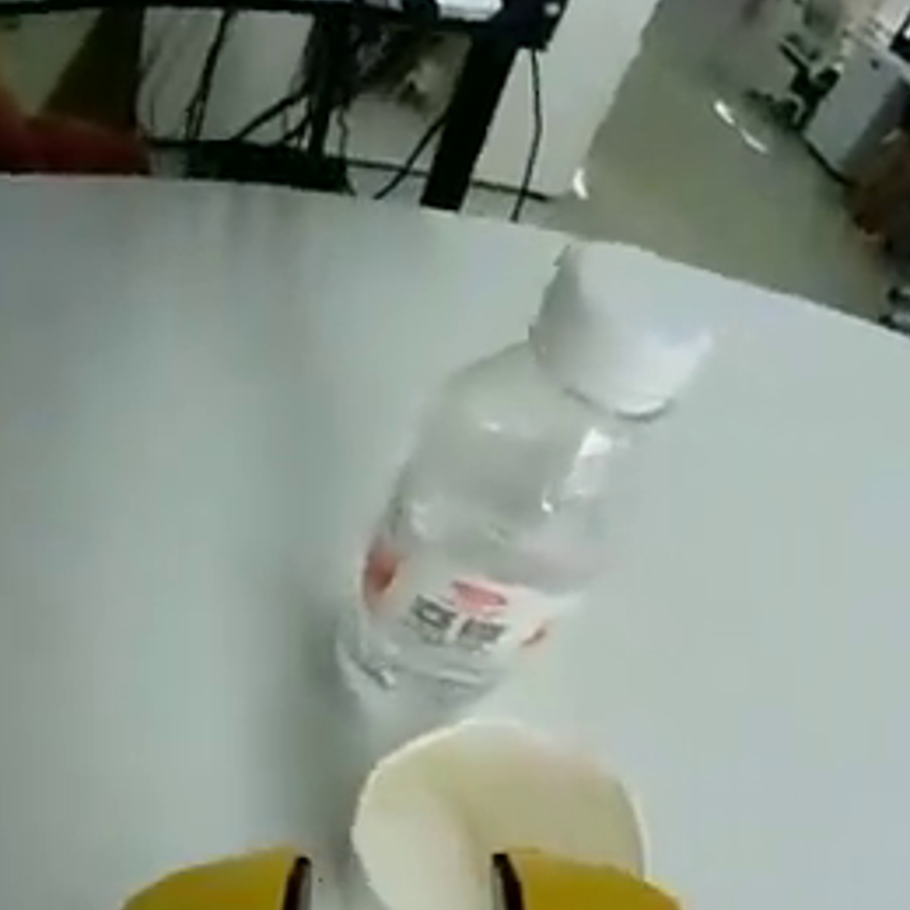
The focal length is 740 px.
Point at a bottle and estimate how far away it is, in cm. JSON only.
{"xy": [491, 537], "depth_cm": 15.3}
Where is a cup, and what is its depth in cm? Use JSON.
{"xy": [474, 789], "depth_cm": 16.9}
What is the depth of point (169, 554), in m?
0.264
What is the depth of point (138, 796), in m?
0.214
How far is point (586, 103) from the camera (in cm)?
163.0
